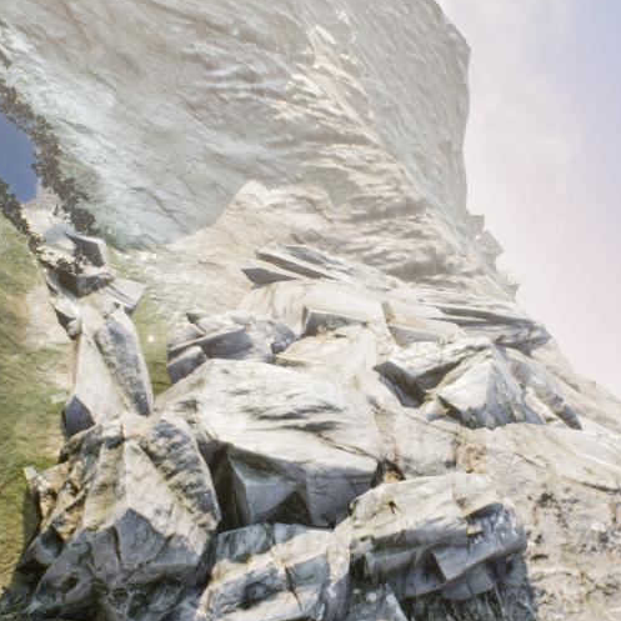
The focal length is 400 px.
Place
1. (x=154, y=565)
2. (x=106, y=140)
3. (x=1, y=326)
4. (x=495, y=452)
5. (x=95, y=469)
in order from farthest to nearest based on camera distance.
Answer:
(x=106, y=140), (x=495, y=452), (x=1, y=326), (x=95, y=469), (x=154, y=565)

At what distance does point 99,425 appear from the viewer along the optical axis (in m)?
9.09

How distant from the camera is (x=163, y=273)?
58.6 ft

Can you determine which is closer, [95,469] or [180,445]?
[95,469]

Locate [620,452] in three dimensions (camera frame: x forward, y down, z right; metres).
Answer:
(14.04, 5.20, 11.40)

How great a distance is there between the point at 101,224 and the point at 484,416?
16.6 m

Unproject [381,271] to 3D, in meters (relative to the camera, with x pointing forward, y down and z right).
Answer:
(31.00, -3.13, 5.76)

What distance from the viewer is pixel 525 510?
10.9m

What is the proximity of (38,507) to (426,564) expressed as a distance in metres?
8.22

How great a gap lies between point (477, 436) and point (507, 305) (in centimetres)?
1390

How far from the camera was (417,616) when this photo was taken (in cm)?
903

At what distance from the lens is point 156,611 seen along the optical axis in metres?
8.15

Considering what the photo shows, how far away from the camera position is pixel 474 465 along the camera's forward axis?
485 inches

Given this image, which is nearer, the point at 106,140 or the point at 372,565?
the point at 372,565

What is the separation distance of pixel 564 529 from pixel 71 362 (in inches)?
548

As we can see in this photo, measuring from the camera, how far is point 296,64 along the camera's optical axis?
131 ft

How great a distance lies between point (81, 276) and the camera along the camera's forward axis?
44.9ft

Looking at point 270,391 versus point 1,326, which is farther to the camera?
point 270,391

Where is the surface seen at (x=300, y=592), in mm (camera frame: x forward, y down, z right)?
(8628, 5720, -140)

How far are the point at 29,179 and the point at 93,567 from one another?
45.6ft

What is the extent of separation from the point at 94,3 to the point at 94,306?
73.2ft

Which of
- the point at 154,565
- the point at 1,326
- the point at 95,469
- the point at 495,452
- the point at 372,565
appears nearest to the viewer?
the point at 154,565

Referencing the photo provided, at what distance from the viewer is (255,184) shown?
28.6 meters
